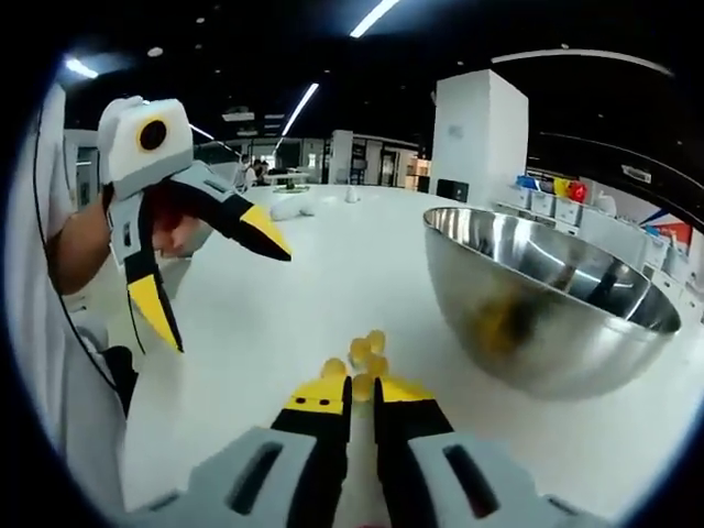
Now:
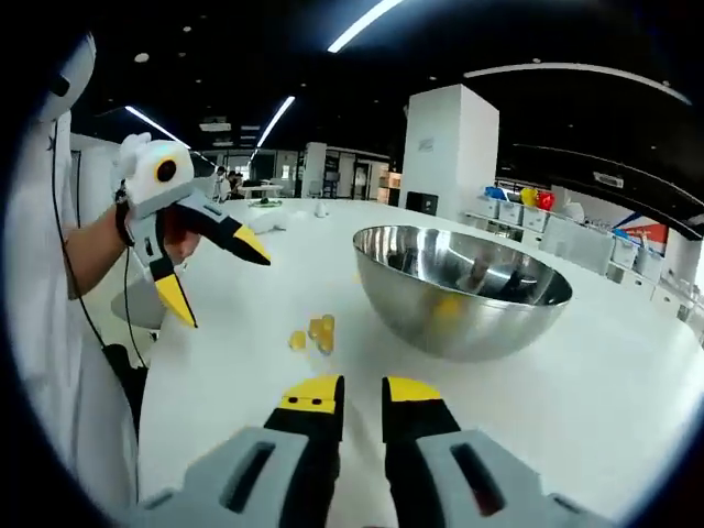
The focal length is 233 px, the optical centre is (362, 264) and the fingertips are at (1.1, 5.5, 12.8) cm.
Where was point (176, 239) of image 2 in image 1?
[170, 225]
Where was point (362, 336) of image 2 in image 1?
[419, 360]
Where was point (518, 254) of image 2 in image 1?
[606, 254]
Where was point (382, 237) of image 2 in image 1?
[456, 220]
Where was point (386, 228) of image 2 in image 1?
[460, 210]
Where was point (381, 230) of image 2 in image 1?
[455, 211]
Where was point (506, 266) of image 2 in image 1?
[597, 267]
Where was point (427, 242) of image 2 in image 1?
[504, 231]
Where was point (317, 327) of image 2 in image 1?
[360, 348]
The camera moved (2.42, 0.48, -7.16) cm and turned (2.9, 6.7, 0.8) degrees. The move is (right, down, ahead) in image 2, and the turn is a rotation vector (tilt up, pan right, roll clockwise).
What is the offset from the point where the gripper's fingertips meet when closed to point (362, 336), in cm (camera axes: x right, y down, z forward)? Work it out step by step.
In image 1: (419, 360)
Lens distortion: too large to triangulate
Estimated depth ≈ 21.2 cm
Right of the camera = (x − centre x) × depth / focal length = (362 − 362) × 21.2 / 233 = 0.0 cm
Down from the camera = (y − centre y) × depth / focal length = (336 − 264) × 21.2 / 233 = 6.6 cm
From the fingertips = (right, down, depth) − fingertips = (0.0, 6.6, 21.2) − (1.1, 5.5, 12.8) = (-1.1, 1.1, 8.4) cm
Between the fingers? no
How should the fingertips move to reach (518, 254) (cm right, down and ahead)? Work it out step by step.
In image 1: (606, 254)
Lens distortion: too large to triangulate
Estimated depth ≈ 20.9 cm
Right of the camera ≈ 16.8 cm
Down from the camera ≈ -1.1 cm
From the fingertips = (right, down, depth) − fingertips = (16.8, -1.1, 20.9) − (1.1, 5.5, 12.8) = (15.7, -6.6, 8.1) cm
Between the fingers? no
